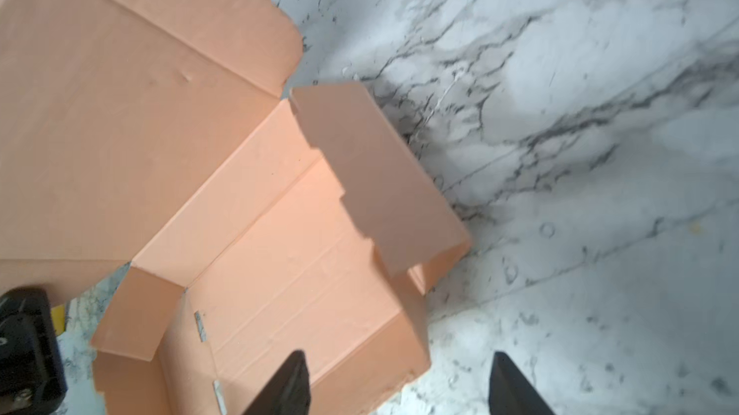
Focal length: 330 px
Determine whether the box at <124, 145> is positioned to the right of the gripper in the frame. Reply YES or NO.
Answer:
NO
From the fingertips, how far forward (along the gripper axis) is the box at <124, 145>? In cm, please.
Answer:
7.9 cm
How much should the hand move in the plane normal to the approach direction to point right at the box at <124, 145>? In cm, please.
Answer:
12.7 cm to the left and 3.5 cm up
